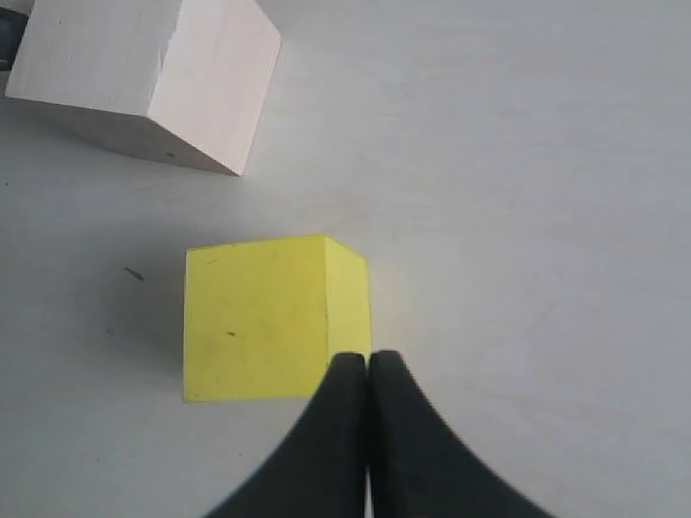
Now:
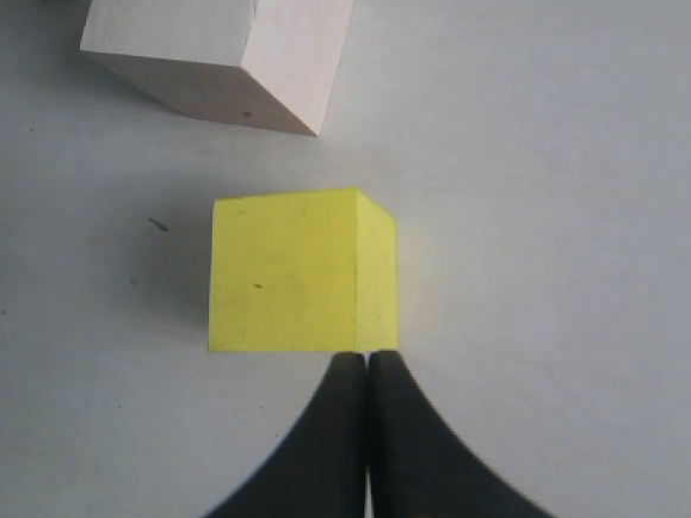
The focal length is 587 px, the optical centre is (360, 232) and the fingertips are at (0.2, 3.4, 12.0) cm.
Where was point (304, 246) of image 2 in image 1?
[275, 293]
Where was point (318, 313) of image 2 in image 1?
[290, 358]
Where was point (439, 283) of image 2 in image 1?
[412, 322]
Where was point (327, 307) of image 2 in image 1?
[299, 352]
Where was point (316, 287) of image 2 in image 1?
[288, 332]
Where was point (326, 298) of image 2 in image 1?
[298, 344]
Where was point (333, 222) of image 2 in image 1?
[303, 268]
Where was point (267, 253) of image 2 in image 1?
[239, 301]
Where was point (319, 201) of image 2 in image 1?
[288, 248]
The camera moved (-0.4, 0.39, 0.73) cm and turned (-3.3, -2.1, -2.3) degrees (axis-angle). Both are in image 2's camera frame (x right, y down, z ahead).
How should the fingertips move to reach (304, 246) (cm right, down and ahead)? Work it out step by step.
Same point in image 1: (275, 293)
Lens distortion: small
Without the rotation = (275, 293) rotated by (3.3, 2.1, 2.3) degrees = (295, 256)
Shift in y = 256 - 246 = 10 px
Pixels from centre = 256 - 232 = 24 px
Depth = (focal length * move down - pixels from centre * move ahead) / shift = (587 * 0.39 - 24 * 0.73) / 10 = (228.93 - 17.52) / 10 = 211.41 / 10 = 21.1 cm
Right of the camera = (x - centre x) * depth / focal length = (304 - 360) * 21.1 / 587 = -2.0 cm
Down from the camera = (y - centre y) * depth / focal length = (246 - 232) * 21.1 / 587 = 0.5 cm
From the fingertips = (right, down, depth) - fingertips = (-2.0, 0.5, 21.1) - (0.2, 3.4, 12.0) = (-2.2, -2.9, 9.1) cm
Would the fingertips close on that exact spot? no
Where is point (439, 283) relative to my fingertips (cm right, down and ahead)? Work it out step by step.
Same point in image 1: (412, 322)
Lens distortion: small
Without the rotation = (412, 322) rotated by (3.3, 2.1, 2.3) degrees = (430, 290)
Shift in x = 430 - 439 = -9 px, too small to triangulate
Depth ~ 26.4 cm
Right of the camera = (x - centre x) * depth / focal length = (439 - 360) * 26.4 / 587 = 3.6 cm
Down from the camera = (y - centre y) * depth / focal length = (283 - 232) * 26.4 / 587 = 2.3 cm
From the fingertips = (right, down, depth) - fingertips = (3.6, 2.3, 26.4) - (0.2, 3.4, 12.0) = (3.4, -1.1, 14.4) cm
Would the fingertips close on that exact spot? no
